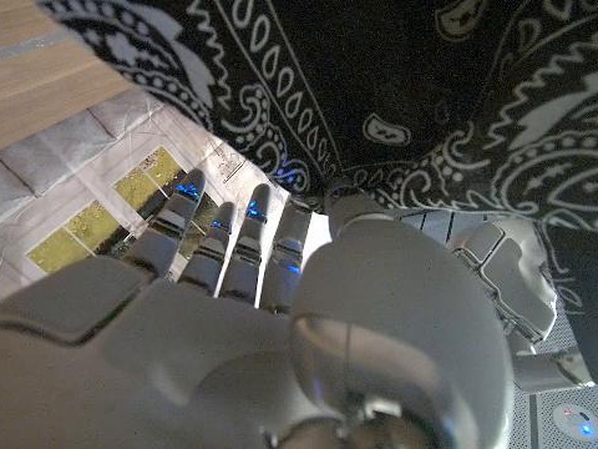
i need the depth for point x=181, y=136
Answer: 67.2 cm
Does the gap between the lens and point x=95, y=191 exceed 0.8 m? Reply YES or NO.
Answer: NO
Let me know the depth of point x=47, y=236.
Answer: 47.1 cm
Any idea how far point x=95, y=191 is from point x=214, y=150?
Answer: 29.5 cm
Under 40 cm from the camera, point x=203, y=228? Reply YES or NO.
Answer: NO
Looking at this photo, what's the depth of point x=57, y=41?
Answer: 32.2 cm
